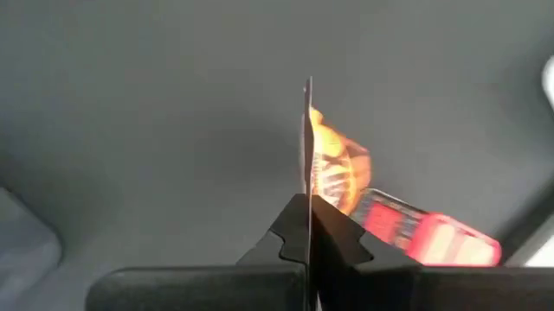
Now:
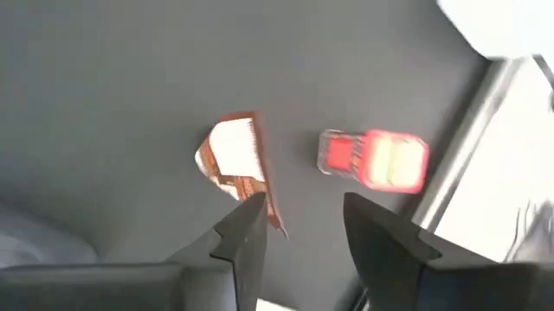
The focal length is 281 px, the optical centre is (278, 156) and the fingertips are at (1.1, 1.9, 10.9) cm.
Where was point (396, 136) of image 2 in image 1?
[463, 227]
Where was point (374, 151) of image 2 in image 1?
[430, 238]
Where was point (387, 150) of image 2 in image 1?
[448, 240]
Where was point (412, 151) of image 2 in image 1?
[479, 251]
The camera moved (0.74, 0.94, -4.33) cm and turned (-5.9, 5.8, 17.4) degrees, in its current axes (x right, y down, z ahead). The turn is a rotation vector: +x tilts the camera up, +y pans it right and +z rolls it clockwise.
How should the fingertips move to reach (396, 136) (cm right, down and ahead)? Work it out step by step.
Match in image 1: (463, 227)
Lens distortion: small
Corrected for the turn = (463, 227) rotated by (5.9, -5.8, -17.4) degrees = (431, 144)
Shift in x = 431 - 396 = 35 px
Pixels from centre = 431 - 278 = 153 px
Depth = (focal length × move right - pixels from centre × move ahead) / shift = (281 × 0.74 - 153 × (-4.33)) / 35 = (207.94 - (-662.49)) / 35 = 870.43 / 35 = 24.9 cm
Right of the camera = (x - centre x) × depth / focal length = (396 - 278) × 24.9 / 281 = 10.5 cm
Down from the camera = (y - centre y) × depth / focal length = (136 - 156) × 24.9 / 281 = -1.8 cm
Offset = (right, down, depth) - fingertips = (10.5, -1.8, 24.9) - (1.1, 1.9, 10.9) = (9.4, -3.7, 14.0) cm
Between the fingers? no
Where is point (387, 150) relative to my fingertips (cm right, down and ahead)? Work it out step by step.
Match in image 1: (448, 240)
Lens distortion: small
Corrected for the turn = (448, 240) rotated by (5.9, -5.8, -17.4) degrees = (421, 160)
Shift in x = 421 - 387 = 34 px
Pixels from centre = 421 - 278 = 143 px
Depth = (focal length × move right - pixels from centre × move ahead) / shift = (281 × 0.74 - 143 × (-4.33)) / 34 = (207.94 - (-619.19)) / 34 = 827.13 / 34 = 24.3 cm
Right of the camera = (x - centre x) × depth / focal length = (387 - 278) × 24.3 / 281 = 9.4 cm
Down from the camera = (y - centre y) × depth / focal length = (150 - 156) × 24.3 / 281 = -0.5 cm
Offset = (right, down, depth) - fingertips = (9.4, -0.5, 24.3) - (1.1, 1.9, 10.9) = (8.3, -2.4, 13.4) cm
Between the fingers? no
